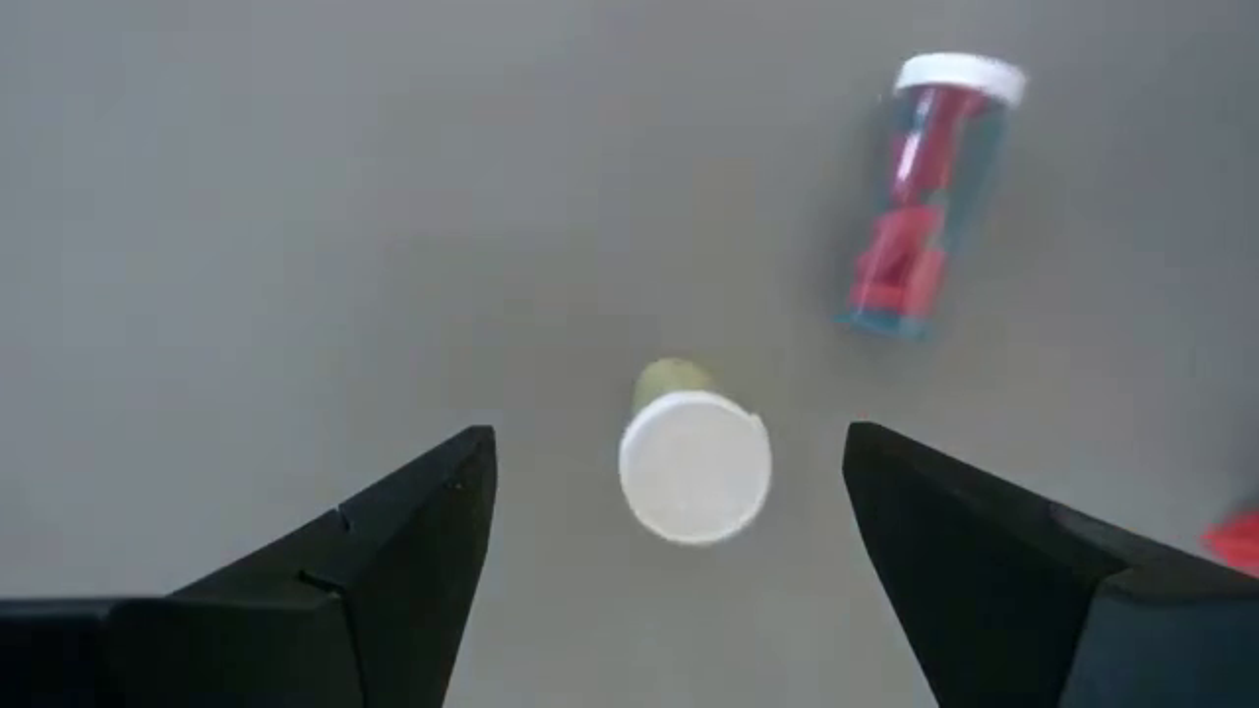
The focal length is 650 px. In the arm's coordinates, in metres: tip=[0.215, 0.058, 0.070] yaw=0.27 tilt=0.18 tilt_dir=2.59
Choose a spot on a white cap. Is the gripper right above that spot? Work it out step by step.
White cap: pixel (693, 467)
Going straight down, the gripper lands at: (687, 460)
Gap right in the picture ≈ 0.001 m
Gap up in the picture ≈ 0.002 m
Picture right, in the arm's axes = (cos(yaw), sin(yaw)) = (cos(0.27), sin(0.27)) = (0.964, 0.267)
Picture up, in the arm's axes = (-sin(yaw), cos(yaw)) = (-0.267, 0.964)
Move = gap right * picture right + gap up * picture up = 0.001 * (0.964, 0.267) + 0.002 * (-0.267, 0.964) = (0.000, 0.002) m
Target = tip + move = (0.215, 0.058) + (0.000, 0.002) = (0.215, 0.060) m
Distance to move = sqrt(0.000^2 + 0.002^2) = 0.002 m
Lined up (within 0.02 m)? 0.002 < 0.02, so yes
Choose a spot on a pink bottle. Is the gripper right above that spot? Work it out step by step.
Pink bottle: pixel (927, 193)
Going straight down, the gripper lands at: (687, 460)
Gap right in the picture ≈ 0.051 m
Gap up in the picture ≈ 0.045 m
Picture right, in the arm's axes = (cos(yaw), sin(yaw)) = (cos(0.27), sin(0.27)) = (0.964, 0.267)
Picture up, in the arm's axes = (-sin(yaw), cos(yaw)) = (-0.267, 0.964)
Move = gap right * picture right + gap up * picture up = 0.051 * (0.964, 0.267) + 0.045 * (-0.267, 0.964) = (0.037, 0.057) m
Target = tip + move = (0.215, 0.058) + (0.037, 0.057) = (0.252, 0.115) m
Distance to move = sqrt(0.037^2 + 0.057^2) = 0.068 m
Lined up (within 0.02 m)? 0.068 >= 0.02, so no
